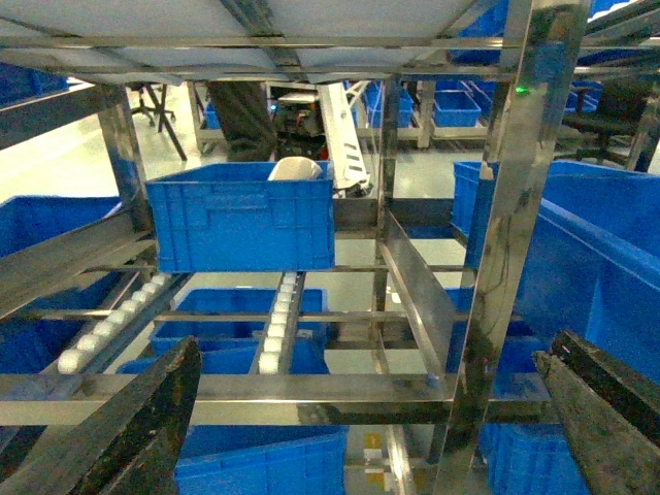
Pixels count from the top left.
Give me the range from the camera to the spot at pixel (518, 28). Answer in centimetres. Reply in plain English.
Answer: The spot at pixel (518, 28) sits about 27.6 centimeters away.
Give me the range from the camera to the spot at pixel (329, 219). Answer in centimetres. Reply in plain English.
Answer: The spot at pixel (329, 219) sits about 73.4 centimeters away.
Give me the range from the camera to the spot at pixel (460, 219). Answer in centimetres. Reply in plain English.
Answer: The spot at pixel (460, 219) sits about 104.3 centimeters away.
Give me the range from the camera to the steel crossbar at (258, 397). Answer in centimetres. Reply in plain English.
Answer: The steel crossbar at (258, 397) sits about 44.5 centimeters away.
Give me the range from the camera to the spot at pixel (340, 447). Answer in centimetres. Reply in plain English.
Answer: The spot at pixel (340, 447) sits about 68.4 centimeters away.
Give me the range from the camera to the spot at pixel (168, 451). Answer in centimetres. Reply in plain English.
Answer: The spot at pixel (168, 451) sits about 8.4 centimeters away.
